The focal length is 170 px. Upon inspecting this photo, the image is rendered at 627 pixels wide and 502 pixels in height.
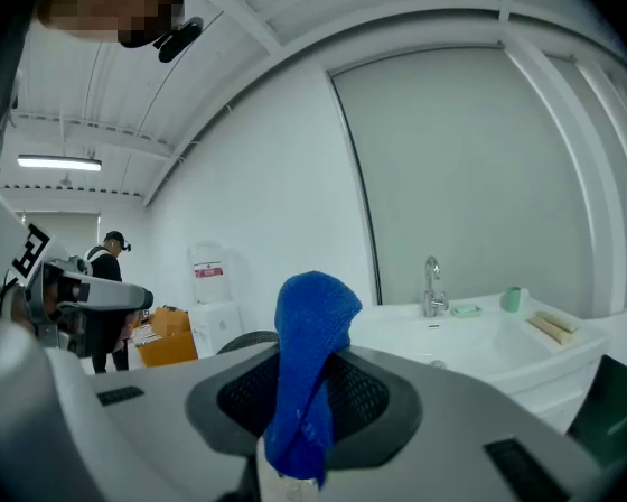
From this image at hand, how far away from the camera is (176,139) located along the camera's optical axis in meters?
1.634

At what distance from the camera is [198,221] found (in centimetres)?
160.5

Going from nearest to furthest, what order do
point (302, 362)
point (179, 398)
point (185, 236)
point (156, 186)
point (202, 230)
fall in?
point (179, 398)
point (302, 362)
point (202, 230)
point (185, 236)
point (156, 186)

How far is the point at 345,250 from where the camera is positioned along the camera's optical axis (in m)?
0.866

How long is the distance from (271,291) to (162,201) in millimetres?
2911

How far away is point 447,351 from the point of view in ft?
1.478

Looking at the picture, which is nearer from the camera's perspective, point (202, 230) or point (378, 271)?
point (378, 271)

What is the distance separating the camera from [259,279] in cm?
116.0

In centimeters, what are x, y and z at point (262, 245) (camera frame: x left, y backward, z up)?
(35.3, -114.4, 3.7)

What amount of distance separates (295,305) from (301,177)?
102.3 centimetres

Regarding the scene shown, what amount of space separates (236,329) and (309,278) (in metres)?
1.362

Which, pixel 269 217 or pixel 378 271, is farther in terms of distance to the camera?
pixel 269 217

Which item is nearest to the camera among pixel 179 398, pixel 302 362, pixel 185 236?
pixel 179 398

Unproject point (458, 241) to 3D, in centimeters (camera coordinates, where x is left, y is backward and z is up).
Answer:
(-76.5, -74.3, 5.9)

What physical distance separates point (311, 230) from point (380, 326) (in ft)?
2.009

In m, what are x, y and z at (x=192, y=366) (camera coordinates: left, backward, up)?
(0.055, -0.056, -0.052)

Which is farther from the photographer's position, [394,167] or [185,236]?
[185,236]

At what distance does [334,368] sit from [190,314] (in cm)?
140.6

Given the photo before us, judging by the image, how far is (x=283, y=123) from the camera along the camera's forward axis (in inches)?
42.23

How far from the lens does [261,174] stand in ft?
3.798

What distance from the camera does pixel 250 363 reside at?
0.228 feet

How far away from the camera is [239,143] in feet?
4.279

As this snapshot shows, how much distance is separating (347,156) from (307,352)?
0.991m
